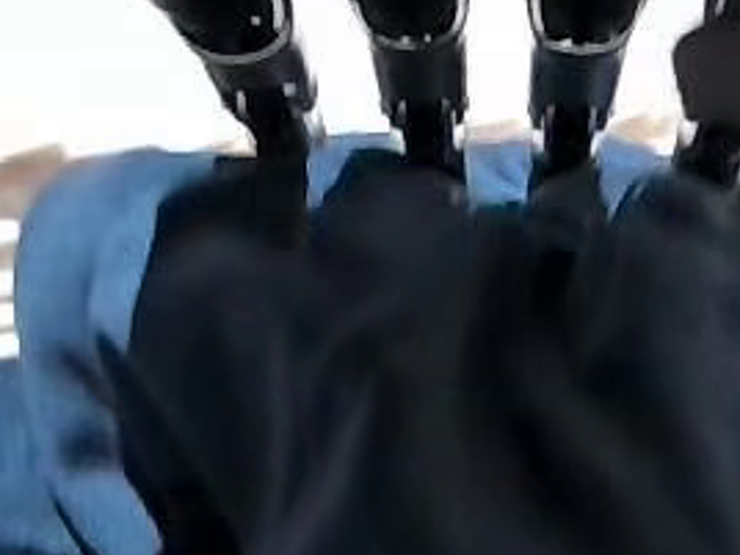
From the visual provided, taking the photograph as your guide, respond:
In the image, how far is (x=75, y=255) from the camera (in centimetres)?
13.8

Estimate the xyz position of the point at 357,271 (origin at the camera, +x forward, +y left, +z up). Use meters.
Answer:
(0.131, 0.002, 0.001)

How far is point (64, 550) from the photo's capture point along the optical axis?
11.9cm

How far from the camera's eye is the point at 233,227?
14.1 centimetres

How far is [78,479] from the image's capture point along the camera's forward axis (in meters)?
0.122

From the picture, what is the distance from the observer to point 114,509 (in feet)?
0.394

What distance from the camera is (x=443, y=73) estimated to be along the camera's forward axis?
14.6cm

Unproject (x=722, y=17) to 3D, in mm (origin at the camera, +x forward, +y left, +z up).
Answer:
(65, -25, 18)

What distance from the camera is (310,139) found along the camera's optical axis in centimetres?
15.5

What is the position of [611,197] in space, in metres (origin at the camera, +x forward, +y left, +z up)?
(0.151, -0.041, 0.013)

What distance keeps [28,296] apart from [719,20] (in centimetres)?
10.4

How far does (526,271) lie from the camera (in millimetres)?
130

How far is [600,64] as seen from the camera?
0.144m
